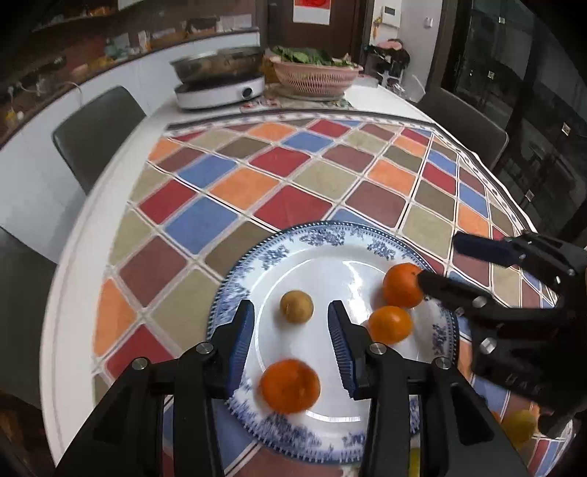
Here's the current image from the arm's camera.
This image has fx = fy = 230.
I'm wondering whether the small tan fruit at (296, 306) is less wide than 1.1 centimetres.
No
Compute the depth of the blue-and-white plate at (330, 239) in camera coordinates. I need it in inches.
8.5 inches
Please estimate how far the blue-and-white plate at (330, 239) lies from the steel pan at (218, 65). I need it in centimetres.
47.6 centimetres
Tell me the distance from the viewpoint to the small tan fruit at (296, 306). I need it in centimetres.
16.4 centimetres
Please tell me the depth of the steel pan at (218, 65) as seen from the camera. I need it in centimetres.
36.5 centimetres
